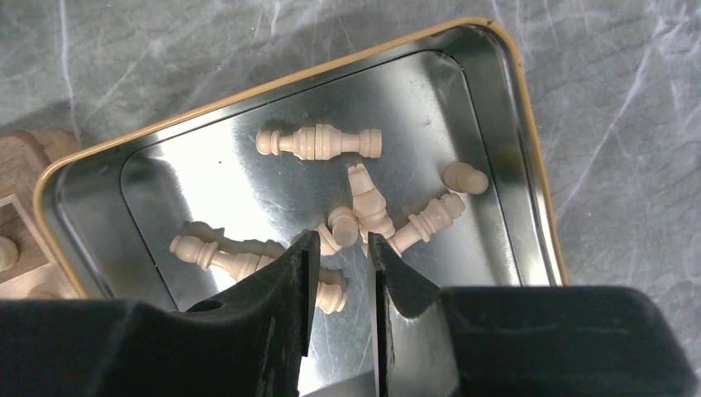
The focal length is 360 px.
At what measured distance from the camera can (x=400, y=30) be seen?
17.7 cm

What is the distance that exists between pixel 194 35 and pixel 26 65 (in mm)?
80

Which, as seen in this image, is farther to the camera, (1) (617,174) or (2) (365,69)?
(1) (617,174)

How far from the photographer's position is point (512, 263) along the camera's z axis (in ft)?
0.66

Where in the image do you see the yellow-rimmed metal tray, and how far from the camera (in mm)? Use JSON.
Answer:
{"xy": [431, 92], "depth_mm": 180}

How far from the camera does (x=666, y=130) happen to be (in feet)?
0.65

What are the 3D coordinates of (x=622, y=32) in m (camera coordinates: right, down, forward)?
(0.138, -0.086, 0.185)

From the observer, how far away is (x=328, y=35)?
0.574 feet

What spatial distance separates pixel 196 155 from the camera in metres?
0.18

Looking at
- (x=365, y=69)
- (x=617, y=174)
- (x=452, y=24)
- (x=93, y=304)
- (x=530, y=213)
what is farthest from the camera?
(x=617, y=174)

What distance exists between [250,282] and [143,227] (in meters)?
0.12

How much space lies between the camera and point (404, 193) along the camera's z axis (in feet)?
0.62

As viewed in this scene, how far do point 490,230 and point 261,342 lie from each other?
0.520 feet

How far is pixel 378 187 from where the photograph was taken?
18.7cm

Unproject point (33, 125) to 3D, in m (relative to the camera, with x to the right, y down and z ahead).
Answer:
(-0.158, -0.035, 0.173)

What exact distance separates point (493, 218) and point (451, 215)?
32mm

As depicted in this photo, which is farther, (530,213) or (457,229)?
(457,229)

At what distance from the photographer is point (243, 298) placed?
81 mm
